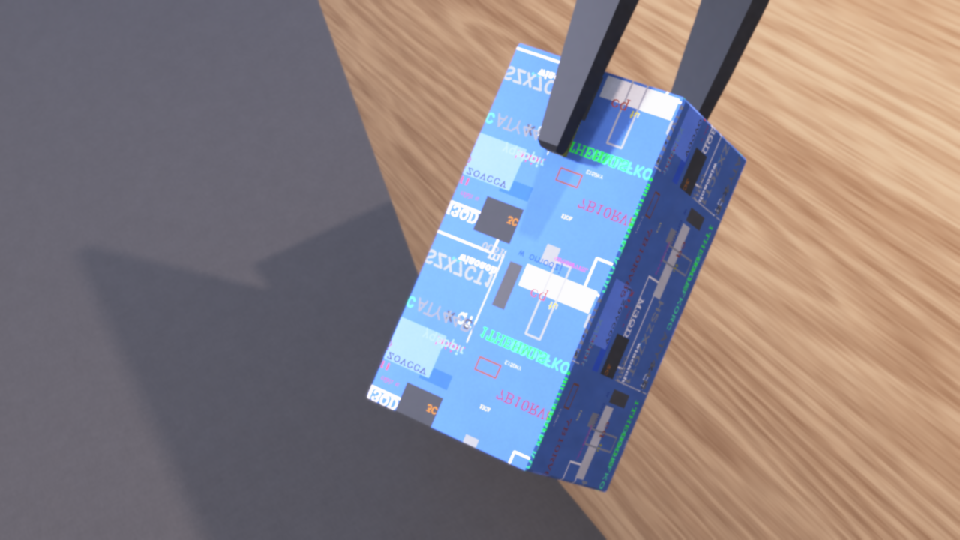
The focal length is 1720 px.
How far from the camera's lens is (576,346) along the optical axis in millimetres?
520

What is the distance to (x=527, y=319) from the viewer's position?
0.529m

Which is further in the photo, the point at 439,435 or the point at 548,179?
the point at 439,435

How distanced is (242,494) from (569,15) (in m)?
1.208

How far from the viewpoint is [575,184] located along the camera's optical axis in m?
0.532

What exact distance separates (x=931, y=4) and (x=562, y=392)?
0.371 m

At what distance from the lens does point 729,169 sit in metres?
0.574

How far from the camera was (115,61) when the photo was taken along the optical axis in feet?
12.787

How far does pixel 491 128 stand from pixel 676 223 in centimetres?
6.6

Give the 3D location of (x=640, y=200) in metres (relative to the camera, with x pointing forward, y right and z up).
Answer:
(0.522, 0.049, 0.021)

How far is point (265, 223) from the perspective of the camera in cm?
299.2

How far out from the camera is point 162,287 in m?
2.903

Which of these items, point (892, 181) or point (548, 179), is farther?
point (892, 181)

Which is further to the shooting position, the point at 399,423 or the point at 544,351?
the point at 399,423

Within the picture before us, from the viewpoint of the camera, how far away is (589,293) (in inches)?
20.56

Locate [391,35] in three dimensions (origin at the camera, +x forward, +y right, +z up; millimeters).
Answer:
(1914, -99, 261)

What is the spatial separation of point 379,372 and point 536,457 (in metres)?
0.060

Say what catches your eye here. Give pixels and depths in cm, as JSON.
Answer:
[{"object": "box", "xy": [560, 275], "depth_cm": 52.7}]
